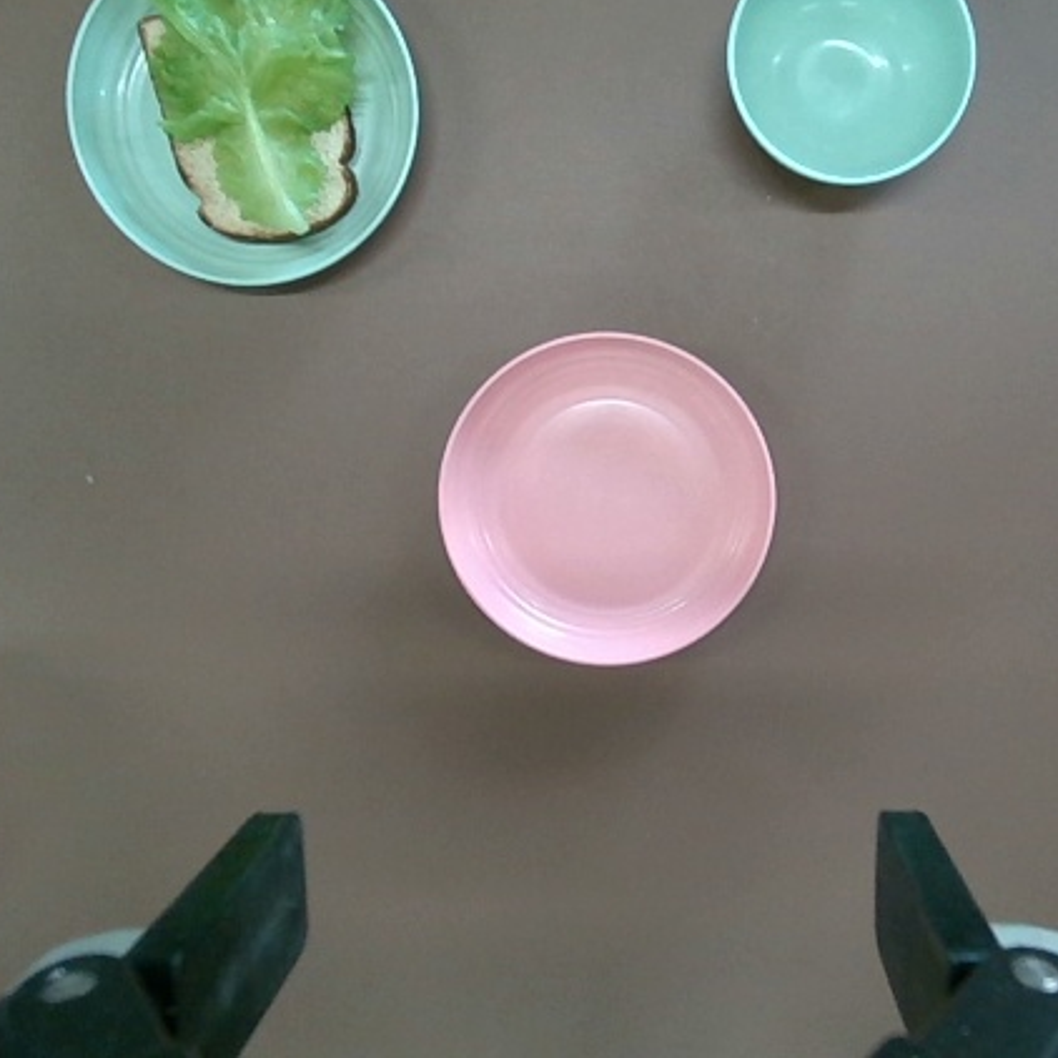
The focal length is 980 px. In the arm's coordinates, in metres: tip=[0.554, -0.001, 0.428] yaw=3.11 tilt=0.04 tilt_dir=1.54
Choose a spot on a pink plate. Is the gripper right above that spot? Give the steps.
Pink plate: pixel (605, 470)
Where the gripper would land: (638, 478)
Offset right in the picture ≈ -0.020 m
Offset up in the picture ≈ 0.005 m
Picture right, in the arm's axes = (cos(yaw), sin(yaw)) = (cos(3.11), sin(3.11)) = (-1.000, 0.032)
Picture up, in the arm's axes = (-sin(yaw), cos(yaw)) = (-0.032, -1.000)
Move = offset right × picture right + offset up × picture up = -0.020 × (-1.000, 0.032) + 0.005 × (-0.032, -1.000) = (0.020, -0.006) m
Target = tip + move = (0.554, -0.001) + (0.020, -0.006) = (0.574, -0.007) m
Length of the move = √(0.020² + (-0.006)²) = 0.021 m
Lined up (within 0.02 m)? 0.021 ≥ 0.02, so no
